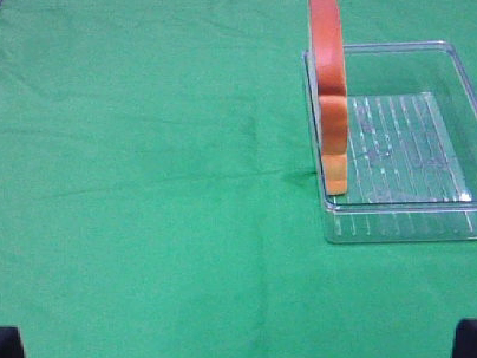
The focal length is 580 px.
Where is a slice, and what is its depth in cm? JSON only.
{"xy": [326, 38], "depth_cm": 39.8}
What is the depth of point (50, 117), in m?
0.550
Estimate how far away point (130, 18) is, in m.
0.656
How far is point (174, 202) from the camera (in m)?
0.477
